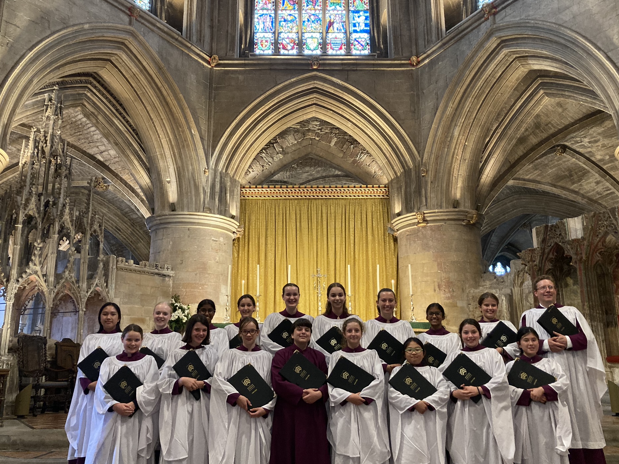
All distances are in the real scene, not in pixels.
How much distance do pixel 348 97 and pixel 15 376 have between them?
8.90 m

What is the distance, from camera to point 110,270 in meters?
10.6

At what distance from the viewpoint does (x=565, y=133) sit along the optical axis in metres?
14.6

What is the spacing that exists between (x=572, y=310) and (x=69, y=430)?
4.38m

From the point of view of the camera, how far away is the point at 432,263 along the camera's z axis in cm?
1239

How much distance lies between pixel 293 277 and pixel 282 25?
245 inches

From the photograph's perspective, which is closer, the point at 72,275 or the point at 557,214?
the point at 72,275

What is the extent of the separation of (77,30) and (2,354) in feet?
19.1

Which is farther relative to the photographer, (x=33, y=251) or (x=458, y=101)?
(x=458, y=101)

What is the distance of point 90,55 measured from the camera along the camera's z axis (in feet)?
36.6

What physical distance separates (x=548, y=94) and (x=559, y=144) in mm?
3362

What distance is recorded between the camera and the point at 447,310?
12018 mm

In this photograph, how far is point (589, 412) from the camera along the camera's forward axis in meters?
4.63

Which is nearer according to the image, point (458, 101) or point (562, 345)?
point (562, 345)

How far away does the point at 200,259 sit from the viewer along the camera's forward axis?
12.2 m

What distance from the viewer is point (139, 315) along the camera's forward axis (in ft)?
36.8

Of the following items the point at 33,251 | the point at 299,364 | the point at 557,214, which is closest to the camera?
the point at 299,364

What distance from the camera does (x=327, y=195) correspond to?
48.4 ft

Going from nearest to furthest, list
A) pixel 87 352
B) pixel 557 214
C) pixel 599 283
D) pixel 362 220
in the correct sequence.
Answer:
1. pixel 87 352
2. pixel 599 283
3. pixel 362 220
4. pixel 557 214

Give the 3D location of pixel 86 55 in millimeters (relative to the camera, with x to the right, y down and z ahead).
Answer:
(-4234, -3356, 11051)

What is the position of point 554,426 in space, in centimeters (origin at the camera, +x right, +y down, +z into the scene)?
(181, 143, 423)

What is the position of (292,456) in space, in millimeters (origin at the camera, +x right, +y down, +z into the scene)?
(-122, 1621, 4143)

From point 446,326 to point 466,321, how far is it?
24.6 feet
